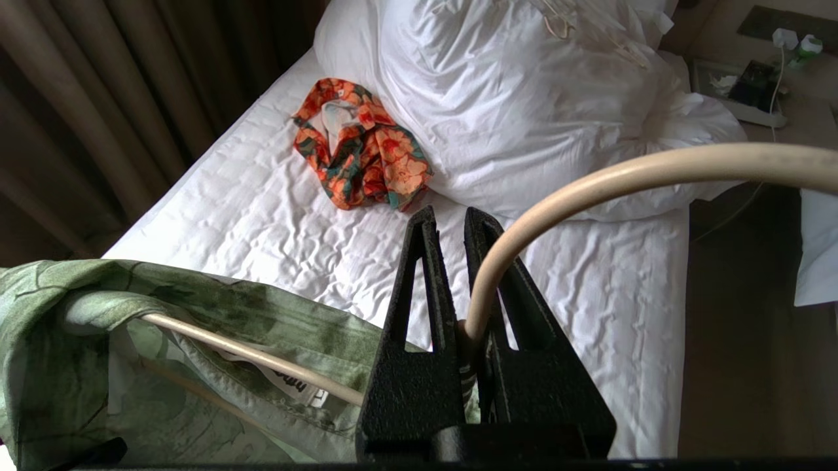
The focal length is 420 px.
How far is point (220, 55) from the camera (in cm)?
174.7
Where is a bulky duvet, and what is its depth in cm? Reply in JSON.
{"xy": [523, 99], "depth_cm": 86.0}
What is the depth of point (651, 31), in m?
1.191
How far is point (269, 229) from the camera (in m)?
0.942
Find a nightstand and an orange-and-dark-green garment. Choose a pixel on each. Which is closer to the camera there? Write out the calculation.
Nightstand: pixel (808, 109), depth ≈ 146.1 cm
Orange-and-dark-green garment: pixel (359, 156), depth ≈ 95.0 cm
Depths: 95.0 < 146.1
Closer: orange-and-dark-green garment
